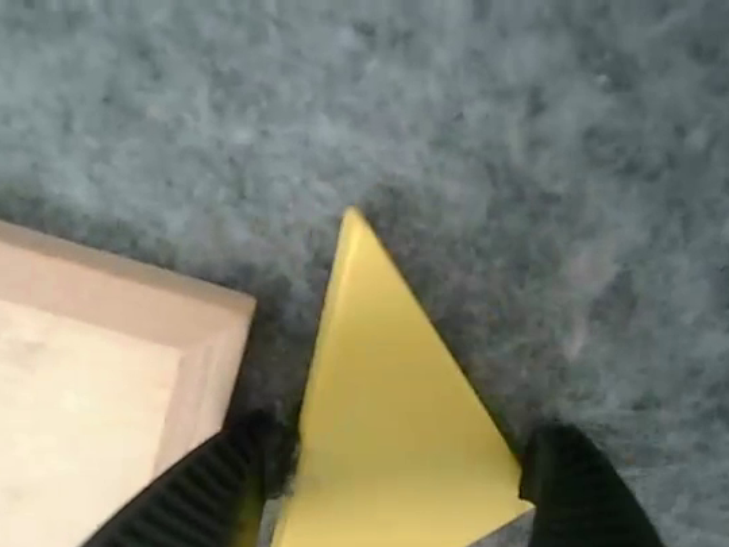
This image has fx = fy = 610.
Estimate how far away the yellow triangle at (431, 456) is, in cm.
11.5
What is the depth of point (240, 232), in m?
0.104
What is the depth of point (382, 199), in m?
0.102
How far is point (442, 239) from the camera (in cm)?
10.4
